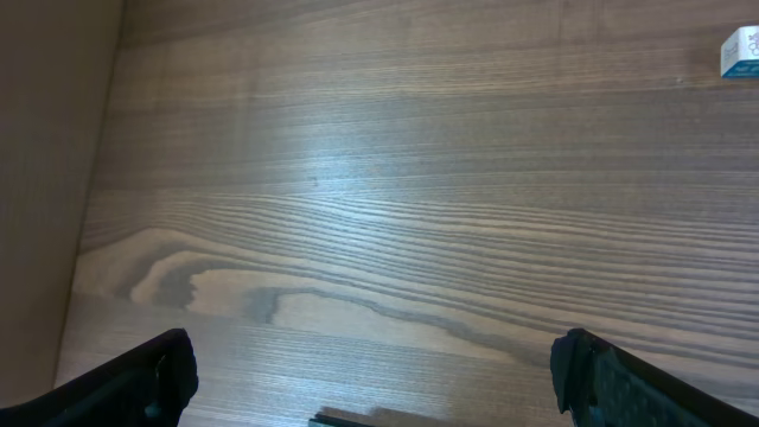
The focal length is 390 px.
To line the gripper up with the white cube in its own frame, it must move 5.8 centimeters up.
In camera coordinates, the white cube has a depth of 32.0 centimeters.
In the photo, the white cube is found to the right of the gripper.
